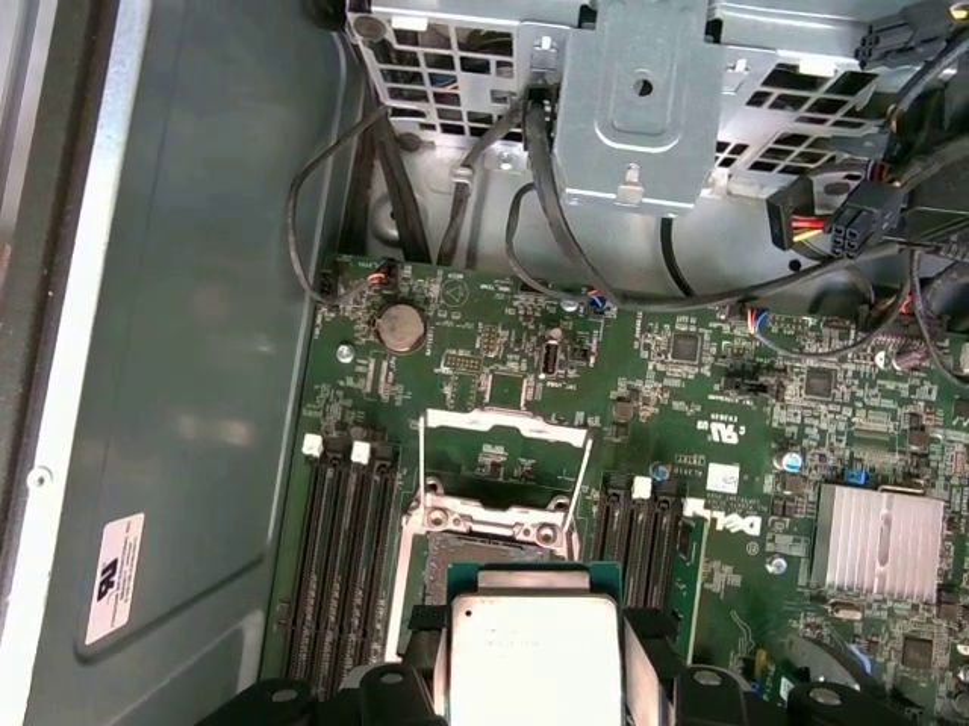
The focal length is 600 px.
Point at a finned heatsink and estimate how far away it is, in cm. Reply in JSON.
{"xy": [880, 537], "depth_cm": 24.1}
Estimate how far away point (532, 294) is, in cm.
26.3
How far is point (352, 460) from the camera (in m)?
0.25
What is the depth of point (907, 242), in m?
0.22
